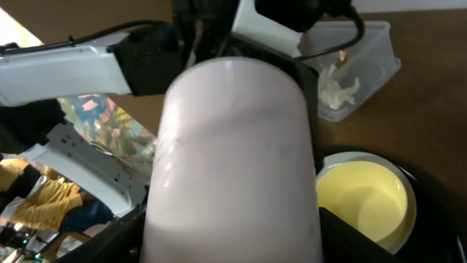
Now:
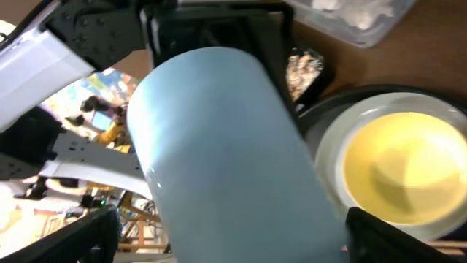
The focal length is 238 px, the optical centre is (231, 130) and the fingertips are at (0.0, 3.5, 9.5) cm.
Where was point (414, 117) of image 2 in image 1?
[367, 166]
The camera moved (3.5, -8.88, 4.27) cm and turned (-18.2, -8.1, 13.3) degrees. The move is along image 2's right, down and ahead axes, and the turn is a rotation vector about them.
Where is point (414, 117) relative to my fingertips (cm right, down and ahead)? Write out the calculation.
Same point in image 1: (367, 166)
Lens distortion: small
With the camera's turn undone = (367, 166) rotated by (18.2, 8.1, -13.3) degrees = (416, 49)
Parallax in y = 49 - 117 = -68 px
Pixels from centre = 49 - 130 = -81 px
Depth = (focal length * move down - pixels from centre * move ahead) / parallax = (238 * (-8.88) - (-81) * 4.27) / (-68) = (-2113.44 - (-345.87)) / (-68) = -1767.57 / (-68) = 26.0 cm
Right of the camera: about 20.3 cm
Down from the camera: about -1.5 cm
From the fingertips = (right, down, depth) - fingertips = (20.3, -1.5, 26.0) - (0.0, 3.5, 9.5) = (20.3, -5.0, 16.5) cm
Between the fingers? no
